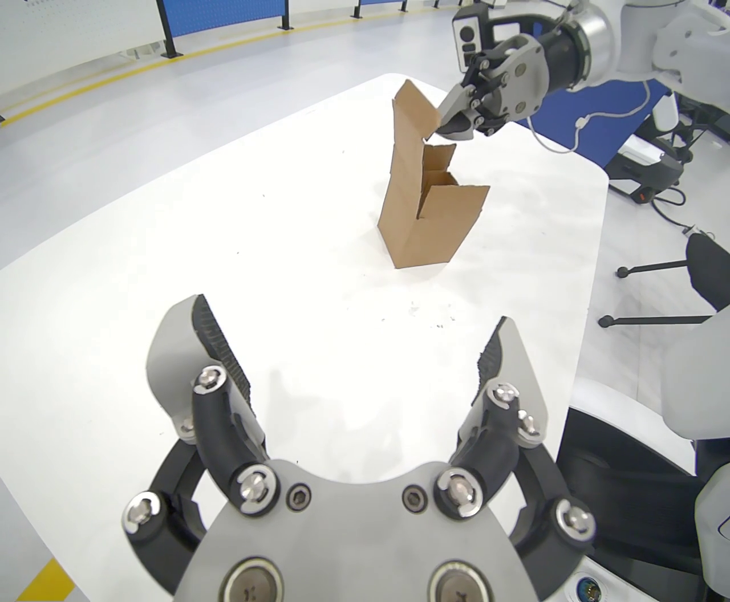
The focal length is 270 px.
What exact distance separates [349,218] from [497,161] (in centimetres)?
36.3

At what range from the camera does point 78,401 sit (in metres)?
0.218

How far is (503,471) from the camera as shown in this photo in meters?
0.063

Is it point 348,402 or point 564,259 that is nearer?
point 348,402

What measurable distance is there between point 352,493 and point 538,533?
0.156 ft

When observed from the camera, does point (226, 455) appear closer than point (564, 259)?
Yes

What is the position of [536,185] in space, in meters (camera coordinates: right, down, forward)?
(0.344, -0.233, 0.503)

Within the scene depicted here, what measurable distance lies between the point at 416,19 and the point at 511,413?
5.766m

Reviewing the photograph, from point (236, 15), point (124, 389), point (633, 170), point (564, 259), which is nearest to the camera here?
point (124, 389)

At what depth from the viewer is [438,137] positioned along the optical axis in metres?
0.539

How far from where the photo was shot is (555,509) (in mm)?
63

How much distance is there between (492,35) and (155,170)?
5.444ft

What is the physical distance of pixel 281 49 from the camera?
94.72 inches

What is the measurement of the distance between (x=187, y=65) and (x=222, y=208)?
2.710 meters

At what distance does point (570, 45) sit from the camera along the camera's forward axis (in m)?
0.233

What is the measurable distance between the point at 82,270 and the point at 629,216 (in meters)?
2.741

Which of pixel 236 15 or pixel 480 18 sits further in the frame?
pixel 236 15

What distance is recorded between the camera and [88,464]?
196 millimetres

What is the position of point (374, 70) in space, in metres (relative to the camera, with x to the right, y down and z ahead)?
(0.176, -2.201, 2.434)

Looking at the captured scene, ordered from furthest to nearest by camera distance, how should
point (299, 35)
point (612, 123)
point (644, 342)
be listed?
point (299, 35)
point (644, 342)
point (612, 123)

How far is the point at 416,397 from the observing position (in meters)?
0.266

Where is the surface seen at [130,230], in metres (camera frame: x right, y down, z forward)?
(-0.276, -0.095, 0.322)

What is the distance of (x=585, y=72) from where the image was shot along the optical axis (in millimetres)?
244
